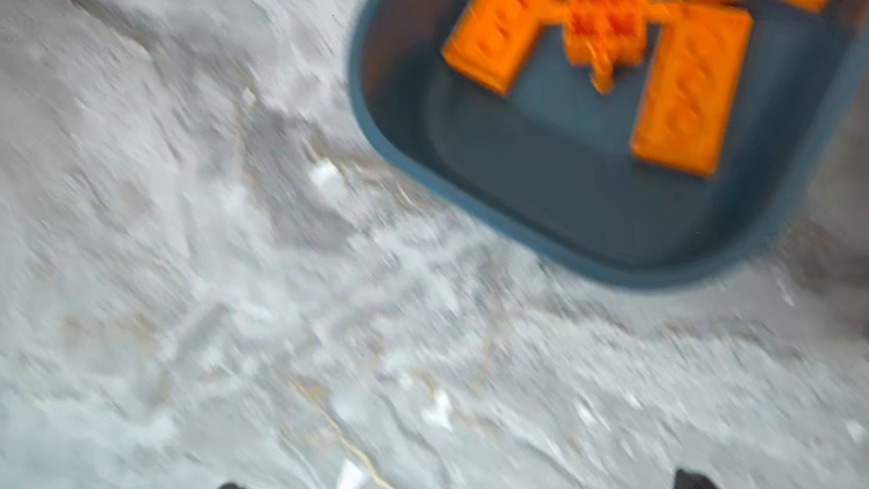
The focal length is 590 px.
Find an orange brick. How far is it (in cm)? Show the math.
Position in the image: (690, 86)
Edges: (670, 166), (713, 5)
Size in pixels = √((713 - 670)² + (166 - 5)²) = 167 px
Real size ≈ 6.7 cm
Depth = focal length · real size / size in pixels = 590 · 6.7 / 167 = 23.7 cm
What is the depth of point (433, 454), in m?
0.249
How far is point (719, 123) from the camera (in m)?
0.232
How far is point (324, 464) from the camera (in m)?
0.260
